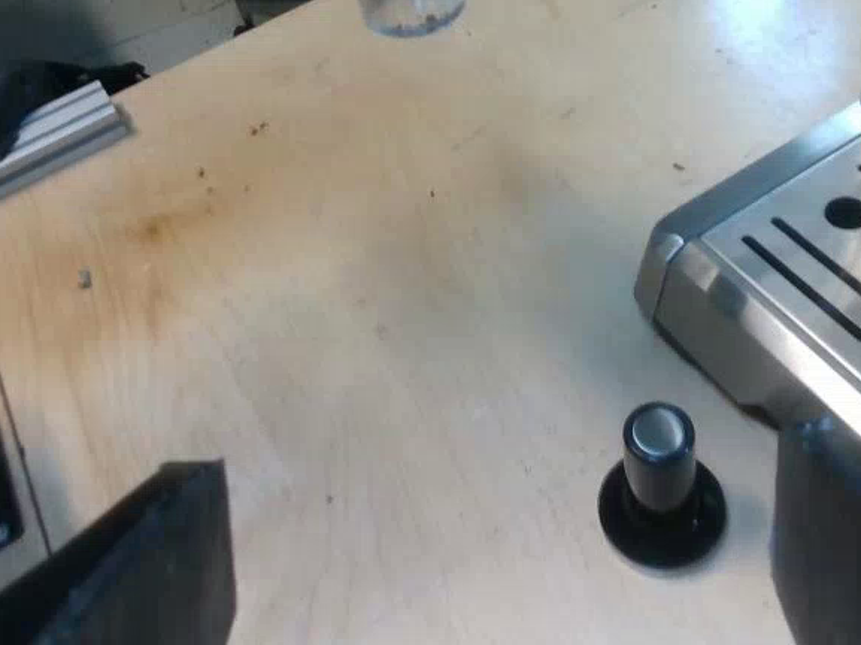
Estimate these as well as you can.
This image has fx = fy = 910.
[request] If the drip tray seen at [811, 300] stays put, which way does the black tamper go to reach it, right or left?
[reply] right
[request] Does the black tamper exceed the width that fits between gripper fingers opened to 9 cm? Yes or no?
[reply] no
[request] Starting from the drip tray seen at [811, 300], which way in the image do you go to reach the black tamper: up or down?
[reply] down
